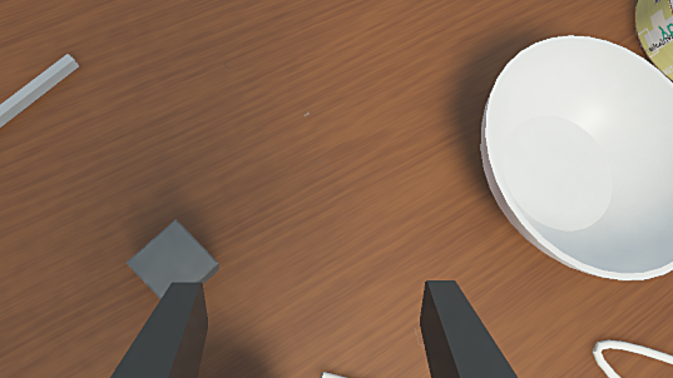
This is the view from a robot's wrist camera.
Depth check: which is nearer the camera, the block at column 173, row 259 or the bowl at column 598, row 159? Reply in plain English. It looks like the block is nearer.
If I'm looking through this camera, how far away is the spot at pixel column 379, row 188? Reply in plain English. The depth is 0.258 m.
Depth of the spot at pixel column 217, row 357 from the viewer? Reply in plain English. Maybe 0.220 m.
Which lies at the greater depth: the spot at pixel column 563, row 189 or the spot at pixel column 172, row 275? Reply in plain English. the spot at pixel column 563, row 189
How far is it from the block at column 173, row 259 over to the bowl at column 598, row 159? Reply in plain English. Straight line: 0.238 m.
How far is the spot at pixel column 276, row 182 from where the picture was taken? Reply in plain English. About 0.247 m.
